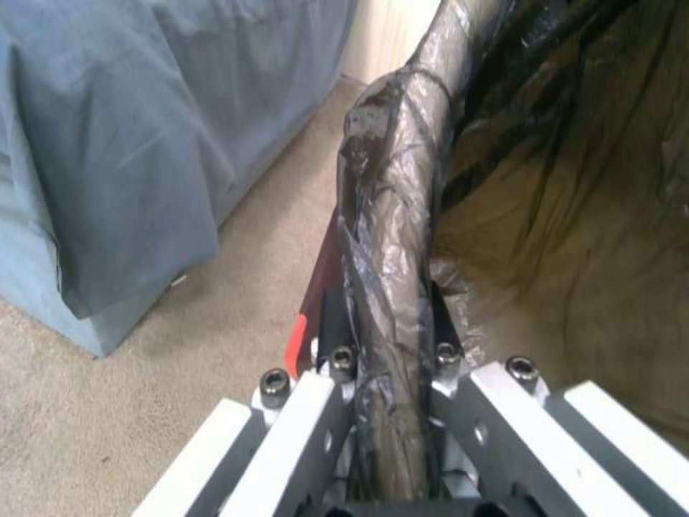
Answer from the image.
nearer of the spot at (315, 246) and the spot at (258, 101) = spot at (258, 101)
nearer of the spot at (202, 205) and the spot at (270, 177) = spot at (202, 205)
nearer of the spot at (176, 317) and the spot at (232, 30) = spot at (232, 30)
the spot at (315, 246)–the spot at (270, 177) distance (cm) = 15.2
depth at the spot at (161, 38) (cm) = 25.0
